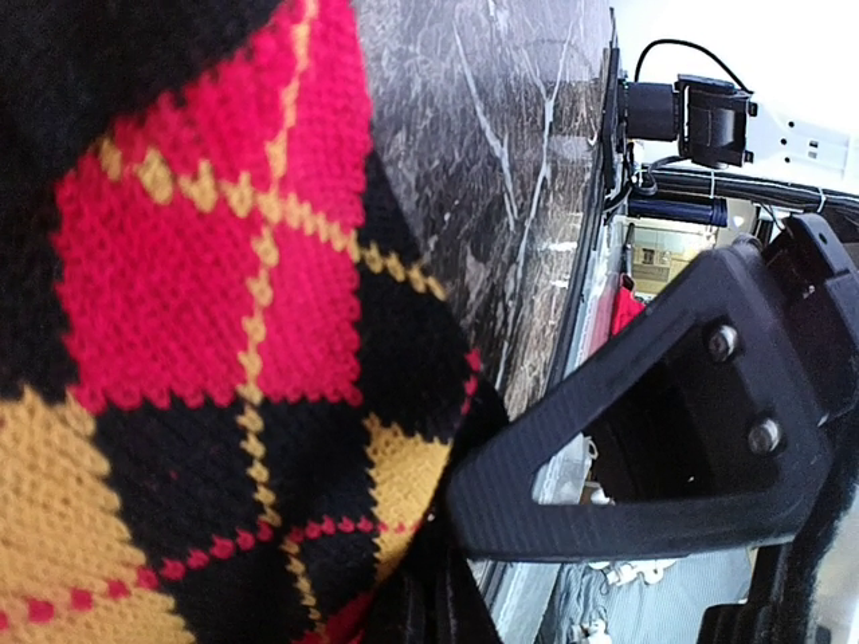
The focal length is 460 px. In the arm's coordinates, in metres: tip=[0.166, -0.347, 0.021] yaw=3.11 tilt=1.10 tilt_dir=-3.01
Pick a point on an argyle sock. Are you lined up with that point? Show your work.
Argyle sock: at (200, 309)
Spot straight below the gripper: (424, 562)
Gap right in the image ~ -0.039 m
Gap up in the image ~ 0.065 m
Image right, in the arm's axes = (cos(yaw), sin(yaw)) = (cos(3.11), sin(3.11)) = (-1.000, 0.032)
Image up, in the arm's axes = (-sin(yaw), cos(yaw)) = (-0.032, -1.000)
Move = gap right * image right + gap up * image up = -0.039 * (-1.000, 0.032) + 0.065 * (-0.032, -1.000) = (0.037, -0.066) m
New position = tip + move = (0.166, -0.347) + (0.037, -0.066) = (0.203, -0.413) m
Distance to move = sqrt(0.037**2 + (-0.066)**2) = 0.076 m
Lined up (within 0.02 m)? 0.076 >= 0.02, so no
